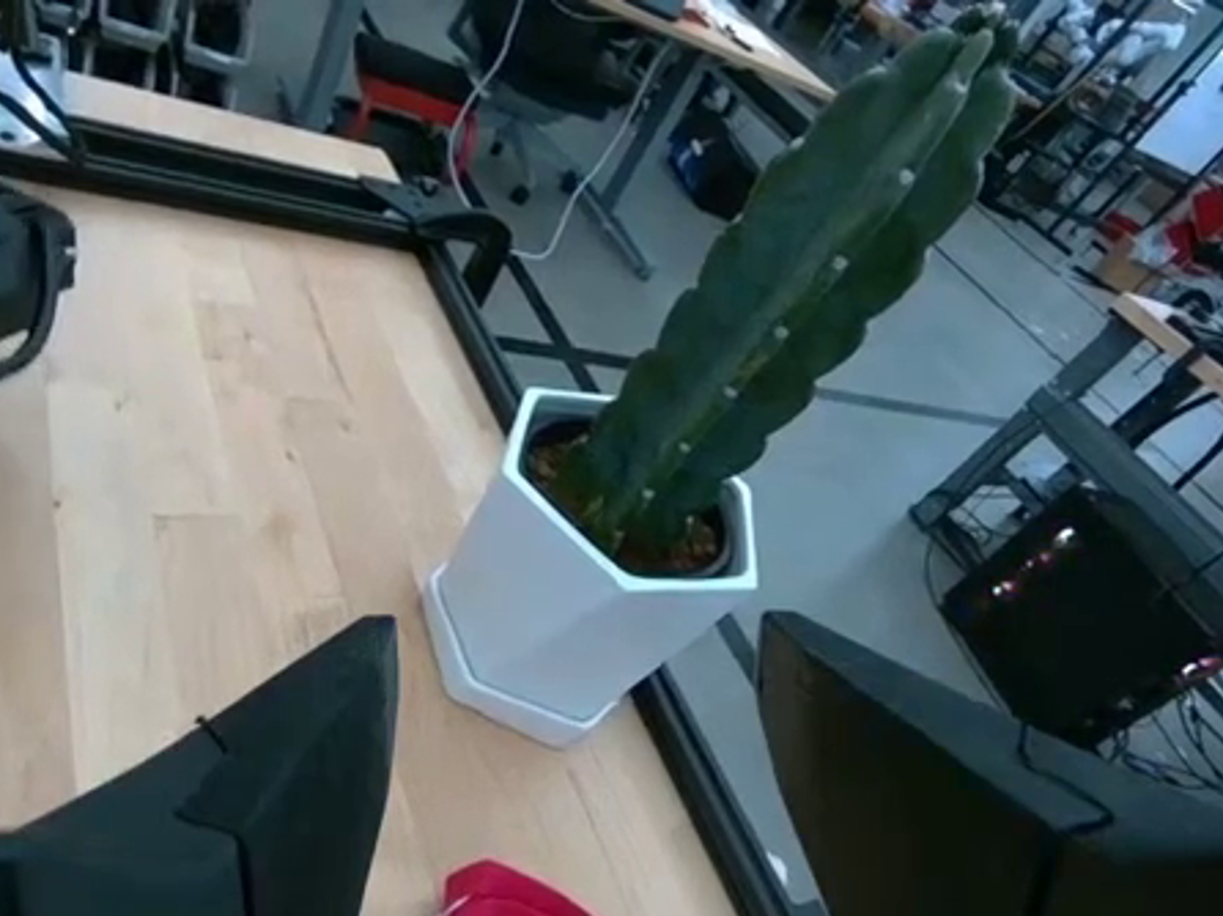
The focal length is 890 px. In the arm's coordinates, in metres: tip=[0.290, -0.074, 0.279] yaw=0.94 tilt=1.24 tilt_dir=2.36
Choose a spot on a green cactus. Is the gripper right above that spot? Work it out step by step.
Green cactus: at (865, 190)
Going straight down, the gripper lands: below the picture
Offset right in the picture ≈ 0.125 m
Offset up in the picture ≈ 0.234 m
Picture right, in the arm's axes = (cos(yaw), sin(yaw)) = (cos(0.94), sin(0.94)) = (0.590, 0.808)
Picture up, in the arm's axes = (-sin(yaw), cos(yaw)) = (-0.808, 0.590)
Move = offset right * picture right + offset up * picture up = 0.125 * (0.590, 0.808) + 0.234 * (-0.808, 0.590) = (-0.115, 0.239) m
New position = tip + move = (0.290, -0.074) + (-0.115, 0.239) = (0.175, 0.165) m
Length of the move = sqrt((-0.115)^2 + 0.239^2) = 0.265 m
Lined up (within 0.02 m)? 0.265 >= 0.02, so no
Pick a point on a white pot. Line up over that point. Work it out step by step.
White pot: at (555, 629)
Going straight down, the gripper lands: below the picture
Offset right in the picture ≈ 0.105 m
Offset up in the picture ≈ 0.195 m
Picture right, in the arm's axes = (cos(yaw), sin(yaw)) = (cos(0.94), sin(0.94)) = (0.590, 0.808)
Picture up, in the arm's axes = (-sin(yaw), cos(yaw)) = (-0.808, 0.590)
Move = offset right * picture right + offset up * picture up = 0.105 * (0.590, 0.808) + 0.195 * (-0.808, 0.590) = (-0.096, 0.200) m
New position = tip + move = (0.290, -0.074) + (-0.096, 0.200) = (0.194, 0.126) m
Length of the move = sqrt((-0.096)^2 + 0.200^2) = 0.222 m
Lined up to begin with (within 0.02 m)? 0.222 >= 0.02, so no
